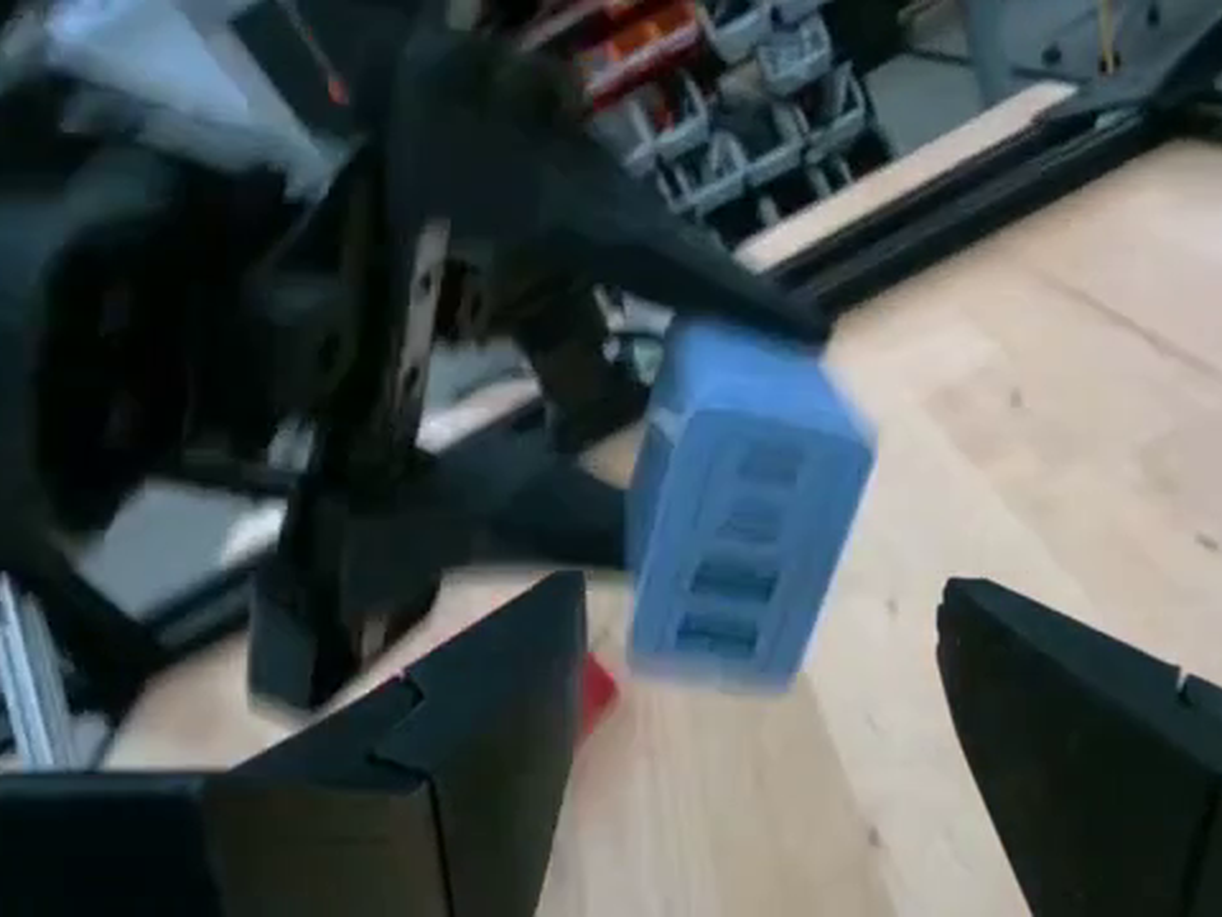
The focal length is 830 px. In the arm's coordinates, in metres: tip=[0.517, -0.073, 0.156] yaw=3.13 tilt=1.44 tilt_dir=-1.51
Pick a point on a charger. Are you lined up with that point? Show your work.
Charger: pixel (737, 531)
Where the gripper would land, going straight down: below the image
Error right in the image ≈ 0.000 m
Error up in the image ≈ 0.012 m
Image right, in the arm's axes = (cos(yaw), sin(yaw)) = (cos(3.13), sin(3.13)) = (-1.000, 0.012)
Image up, in the arm's axes = (-sin(yaw), cos(yaw)) = (-0.012, -1.000)
Move = error right × image right + error up × image up = 0.000 × (-1.000, 0.012) + 0.012 × (-0.012, -1.000) = (0.000, -0.012) m
Goal = tip + move = (0.517, -0.073) + (0.000, -0.012) = (0.517, -0.085) m
Length of the move = √(0.000² + (-0.012)²) = 0.012 m
Lined up (within 0.02 m)? 0.012 < 0.02, so yes
